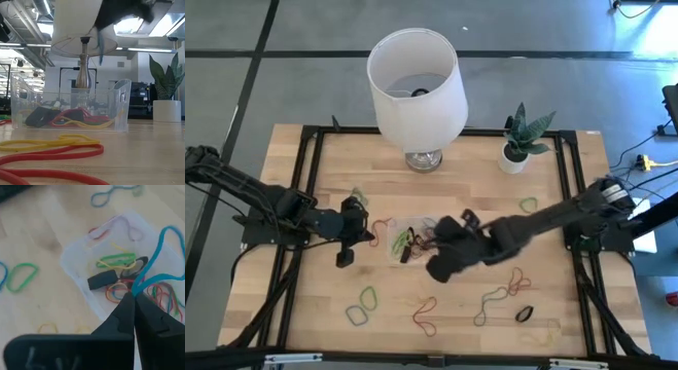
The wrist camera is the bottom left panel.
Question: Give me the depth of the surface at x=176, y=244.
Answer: Around 11.7 inches.

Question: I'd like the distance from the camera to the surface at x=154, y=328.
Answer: Close to 2.4 inches.

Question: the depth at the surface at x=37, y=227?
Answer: Its depth is about 14.9 inches.

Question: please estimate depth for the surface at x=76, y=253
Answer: 13.2 inches, roughly.

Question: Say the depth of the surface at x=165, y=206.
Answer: Roughly 13.1 inches from the viewpoint.

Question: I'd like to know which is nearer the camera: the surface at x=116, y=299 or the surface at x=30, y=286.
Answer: It looks like the surface at x=116, y=299 is nearer.

